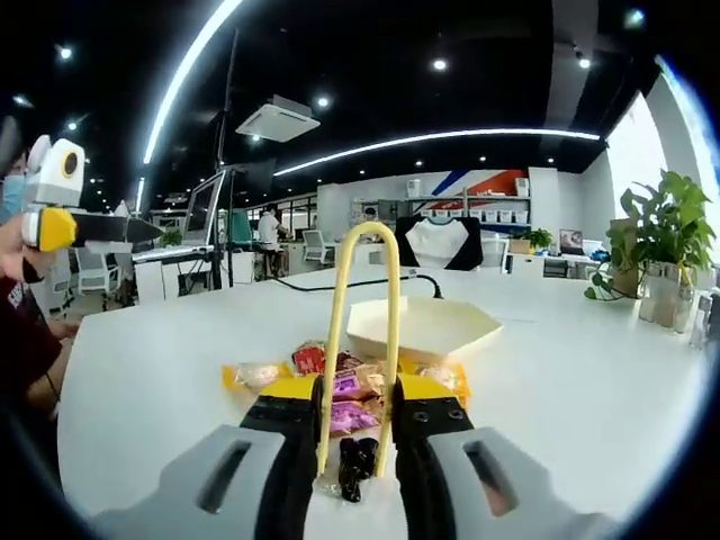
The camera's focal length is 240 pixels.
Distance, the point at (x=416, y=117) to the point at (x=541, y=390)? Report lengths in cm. 403.0 cm
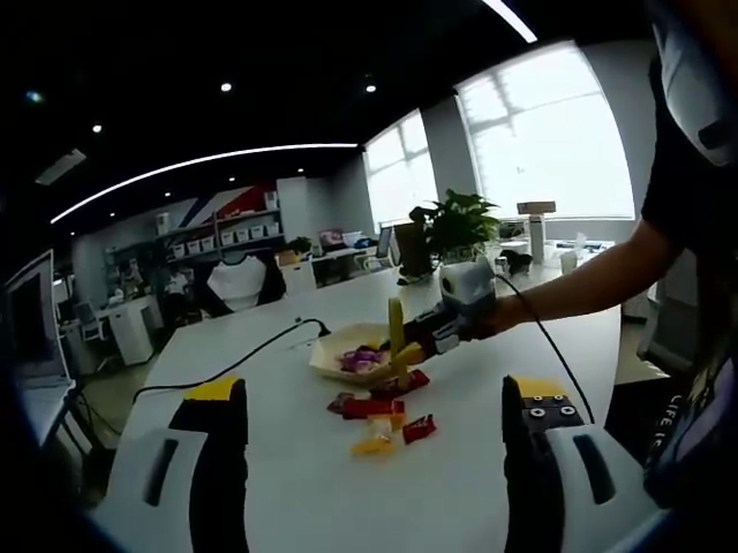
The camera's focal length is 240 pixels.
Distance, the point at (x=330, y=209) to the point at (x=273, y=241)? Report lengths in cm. 150.2 cm
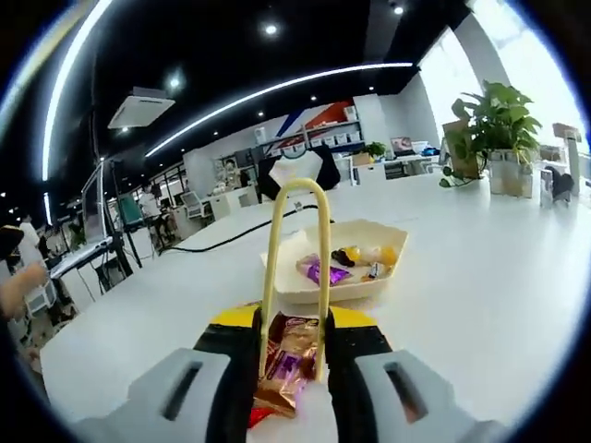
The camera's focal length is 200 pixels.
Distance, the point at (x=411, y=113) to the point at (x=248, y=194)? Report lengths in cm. 432.2 cm
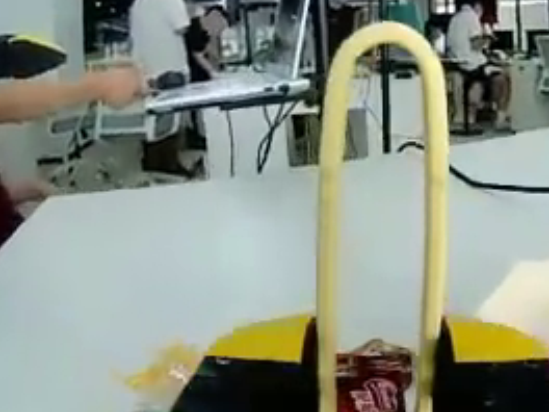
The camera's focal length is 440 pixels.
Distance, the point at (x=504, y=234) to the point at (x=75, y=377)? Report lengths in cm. 35.7 cm
